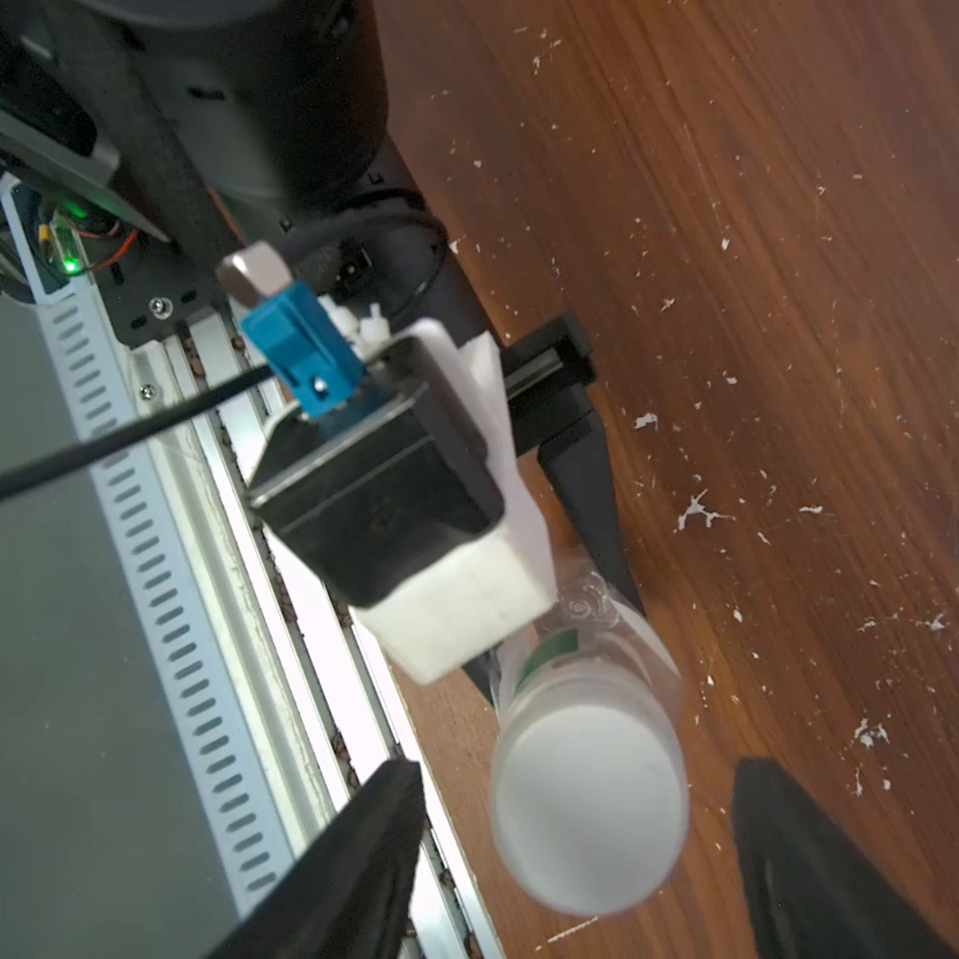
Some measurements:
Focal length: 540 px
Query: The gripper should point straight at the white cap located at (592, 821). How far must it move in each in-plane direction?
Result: 0.6 centimeters to the right, 1.0 centimeters down
